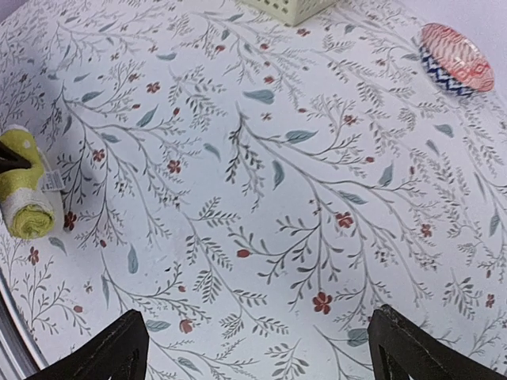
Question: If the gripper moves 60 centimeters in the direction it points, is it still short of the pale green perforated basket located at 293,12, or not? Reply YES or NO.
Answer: NO

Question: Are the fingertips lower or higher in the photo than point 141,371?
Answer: higher

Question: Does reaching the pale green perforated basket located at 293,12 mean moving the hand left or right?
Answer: right

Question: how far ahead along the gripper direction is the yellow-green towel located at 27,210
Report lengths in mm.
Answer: about 75 millimeters

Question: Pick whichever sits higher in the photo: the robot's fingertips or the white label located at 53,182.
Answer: the white label located at 53,182

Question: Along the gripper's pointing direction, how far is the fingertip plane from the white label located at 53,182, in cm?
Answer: about 11.4 centimeters

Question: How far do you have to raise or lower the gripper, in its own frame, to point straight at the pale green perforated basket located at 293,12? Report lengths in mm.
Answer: 163 millimeters up

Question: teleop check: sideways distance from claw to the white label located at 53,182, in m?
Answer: 0.177 meters left

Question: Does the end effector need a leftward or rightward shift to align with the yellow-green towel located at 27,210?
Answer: left

